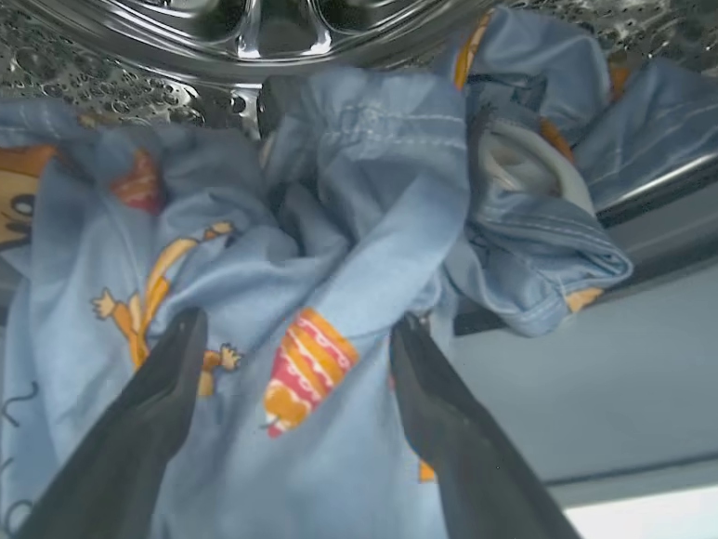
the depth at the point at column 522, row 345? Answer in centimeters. 16.7 centimeters, roughly.
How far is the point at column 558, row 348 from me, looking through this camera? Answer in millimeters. It's 161 millimeters away.
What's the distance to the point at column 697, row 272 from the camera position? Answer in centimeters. Approximately 14.1 centimeters.
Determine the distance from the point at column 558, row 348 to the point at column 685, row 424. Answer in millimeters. Looks like 40 millimeters.
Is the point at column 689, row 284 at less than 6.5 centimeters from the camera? no
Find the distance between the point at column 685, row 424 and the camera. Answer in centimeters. Somewhere near 13.4 centimeters.
